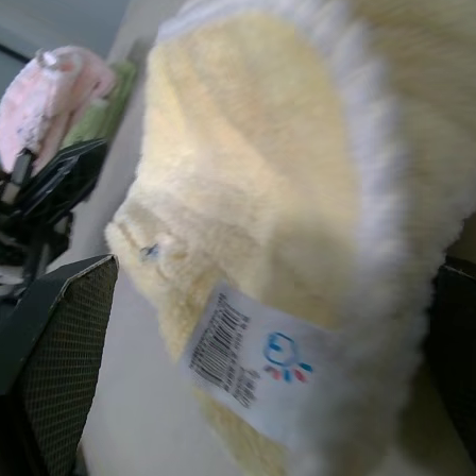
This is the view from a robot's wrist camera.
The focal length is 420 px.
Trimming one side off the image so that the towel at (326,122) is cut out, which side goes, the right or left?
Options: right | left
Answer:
right
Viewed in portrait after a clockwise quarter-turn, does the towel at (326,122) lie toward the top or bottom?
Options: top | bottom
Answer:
bottom
